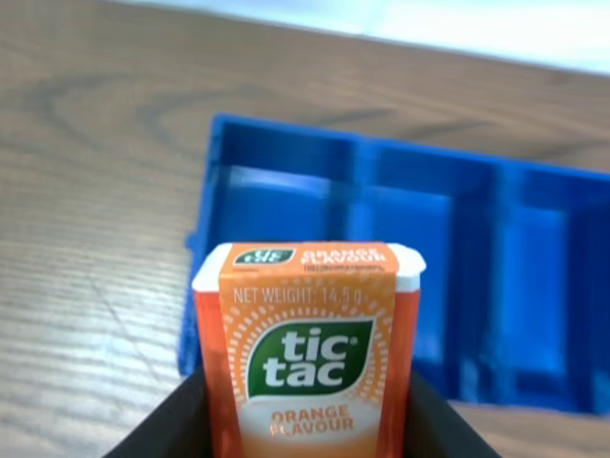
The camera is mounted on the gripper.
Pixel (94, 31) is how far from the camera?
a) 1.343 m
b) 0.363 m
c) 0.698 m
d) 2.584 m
b) 0.363 m
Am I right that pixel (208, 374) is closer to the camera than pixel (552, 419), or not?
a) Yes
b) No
a) Yes
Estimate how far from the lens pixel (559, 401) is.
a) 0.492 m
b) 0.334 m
b) 0.334 m
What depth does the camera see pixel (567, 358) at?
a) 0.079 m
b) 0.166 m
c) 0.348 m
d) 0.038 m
c) 0.348 m
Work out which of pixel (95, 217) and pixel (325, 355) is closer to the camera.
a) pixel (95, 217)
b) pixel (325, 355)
b) pixel (325, 355)
